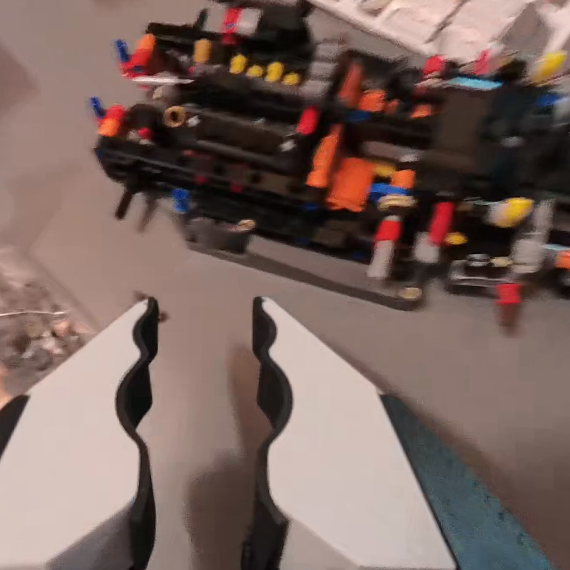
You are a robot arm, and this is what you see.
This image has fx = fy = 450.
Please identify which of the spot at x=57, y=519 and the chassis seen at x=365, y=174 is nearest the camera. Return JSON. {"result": "spot at x=57, y=519"}
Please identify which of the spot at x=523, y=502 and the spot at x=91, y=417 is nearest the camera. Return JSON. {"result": "spot at x=91, y=417"}
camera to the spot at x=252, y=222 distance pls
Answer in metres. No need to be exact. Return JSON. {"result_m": 0.20}
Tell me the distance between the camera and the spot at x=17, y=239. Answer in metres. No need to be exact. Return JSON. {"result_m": 0.21}
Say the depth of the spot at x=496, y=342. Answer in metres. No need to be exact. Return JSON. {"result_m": 0.20}
